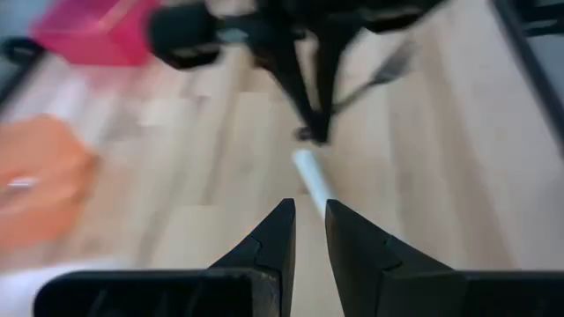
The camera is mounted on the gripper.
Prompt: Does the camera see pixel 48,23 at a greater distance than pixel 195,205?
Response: Yes.

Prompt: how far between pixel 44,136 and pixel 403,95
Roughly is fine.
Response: Approximately 0.42 meters.

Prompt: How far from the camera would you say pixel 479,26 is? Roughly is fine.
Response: Approximately 0.35 meters.

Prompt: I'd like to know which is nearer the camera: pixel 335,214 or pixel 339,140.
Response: Pixel 335,214.

